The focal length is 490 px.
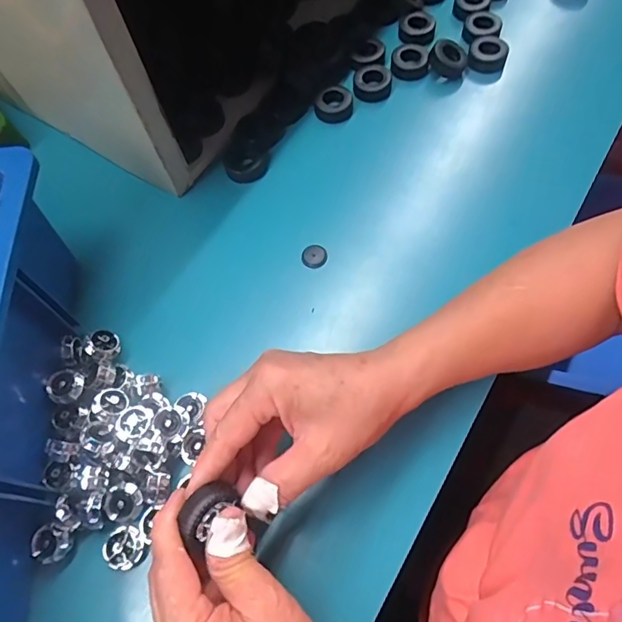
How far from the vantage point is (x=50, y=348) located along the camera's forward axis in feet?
1.25

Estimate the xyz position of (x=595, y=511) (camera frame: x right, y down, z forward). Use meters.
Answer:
(0.132, 0.093, 0.229)

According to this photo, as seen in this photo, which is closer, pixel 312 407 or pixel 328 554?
pixel 312 407

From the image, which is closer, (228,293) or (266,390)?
(266,390)

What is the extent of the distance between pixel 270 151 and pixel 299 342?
0.21 metres

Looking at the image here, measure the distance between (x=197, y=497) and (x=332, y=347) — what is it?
15.8 centimetres

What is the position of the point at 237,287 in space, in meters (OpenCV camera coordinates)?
(-0.063, -0.020, 0.424)

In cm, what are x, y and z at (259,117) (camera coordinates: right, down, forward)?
(-5.2, -19.4, 49.6)

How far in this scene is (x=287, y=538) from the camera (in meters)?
0.33

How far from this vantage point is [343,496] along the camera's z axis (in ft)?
1.12

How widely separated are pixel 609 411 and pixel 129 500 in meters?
0.30

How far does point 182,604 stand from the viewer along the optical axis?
24.1 centimetres

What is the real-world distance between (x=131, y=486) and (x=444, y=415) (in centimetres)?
22.0

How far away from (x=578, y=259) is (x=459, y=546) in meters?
0.24

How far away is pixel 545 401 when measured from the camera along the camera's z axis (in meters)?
0.50

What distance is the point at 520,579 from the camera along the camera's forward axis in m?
0.27

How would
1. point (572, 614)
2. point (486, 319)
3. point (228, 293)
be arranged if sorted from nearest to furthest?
point (572, 614) < point (486, 319) < point (228, 293)

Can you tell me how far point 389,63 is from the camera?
0.53m

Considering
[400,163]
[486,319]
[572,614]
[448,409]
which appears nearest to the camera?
[572,614]

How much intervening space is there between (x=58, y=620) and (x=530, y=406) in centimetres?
43.0

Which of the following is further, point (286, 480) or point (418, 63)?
point (418, 63)

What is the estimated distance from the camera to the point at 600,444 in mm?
257

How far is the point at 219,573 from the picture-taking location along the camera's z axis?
0.859 ft
